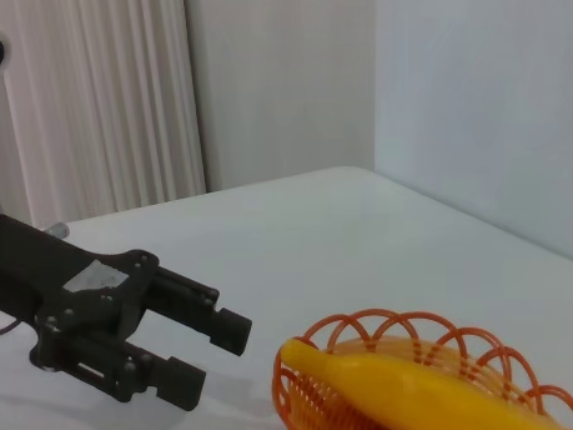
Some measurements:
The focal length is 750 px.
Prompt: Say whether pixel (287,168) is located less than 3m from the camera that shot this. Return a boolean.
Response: True

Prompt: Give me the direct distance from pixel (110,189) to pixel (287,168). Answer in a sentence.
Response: The distance of pixel (110,189) from pixel (287,168) is about 0.57m.

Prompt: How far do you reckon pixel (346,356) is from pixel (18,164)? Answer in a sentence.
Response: The Euclidean distance from pixel (346,356) to pixel (18,164) measures 1.51m.

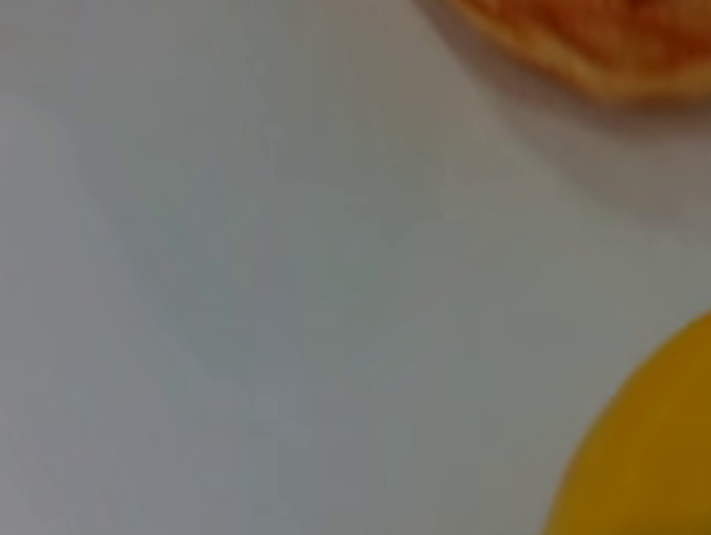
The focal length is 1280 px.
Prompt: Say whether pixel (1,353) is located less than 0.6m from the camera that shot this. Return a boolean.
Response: True

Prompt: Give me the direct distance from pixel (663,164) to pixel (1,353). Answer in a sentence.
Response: The distance of pixel (663,164) from pixel (1,353) is about 0.15m.

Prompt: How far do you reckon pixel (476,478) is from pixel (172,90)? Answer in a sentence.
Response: The Euclidean distance from pixel (476,478) to pixel (172,90) measures 0.12m.

